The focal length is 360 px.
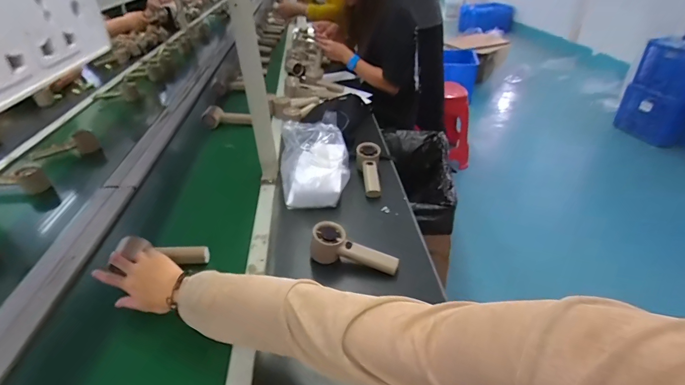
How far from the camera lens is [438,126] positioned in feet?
7.381

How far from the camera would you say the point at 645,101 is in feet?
7.363

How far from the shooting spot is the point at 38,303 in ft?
2.025

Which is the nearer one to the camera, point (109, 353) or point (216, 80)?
point (109, 353)

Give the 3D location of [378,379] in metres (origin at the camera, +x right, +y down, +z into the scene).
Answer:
(0.032, 0.167, 0.319)

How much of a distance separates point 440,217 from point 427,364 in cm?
78.9

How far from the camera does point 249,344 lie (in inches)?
18.72

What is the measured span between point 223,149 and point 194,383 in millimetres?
669

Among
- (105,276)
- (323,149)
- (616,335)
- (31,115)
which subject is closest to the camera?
(616,335)

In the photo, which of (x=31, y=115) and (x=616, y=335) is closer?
(x=616, y=335)

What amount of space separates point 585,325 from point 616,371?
0.100 feet

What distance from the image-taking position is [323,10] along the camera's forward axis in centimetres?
156.6

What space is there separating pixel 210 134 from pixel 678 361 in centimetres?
113.7

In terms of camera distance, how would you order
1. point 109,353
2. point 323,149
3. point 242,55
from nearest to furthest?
1. point 109,353
2. point 242,55
3. point 323,149

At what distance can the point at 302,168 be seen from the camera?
0.761 meters

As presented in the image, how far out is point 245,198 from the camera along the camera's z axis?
90.6 cm

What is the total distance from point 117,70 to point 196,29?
561mm

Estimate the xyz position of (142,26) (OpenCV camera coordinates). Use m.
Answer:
(-1.033, -0.854, 1.846)

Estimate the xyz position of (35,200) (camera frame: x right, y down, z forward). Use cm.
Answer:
(-75.4, 2.0, 88.0)

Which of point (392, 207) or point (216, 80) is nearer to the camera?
point (392, 207)

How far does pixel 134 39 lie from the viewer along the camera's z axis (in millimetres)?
1886

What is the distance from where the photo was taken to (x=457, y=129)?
2303mm

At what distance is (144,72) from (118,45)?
15.35 inches
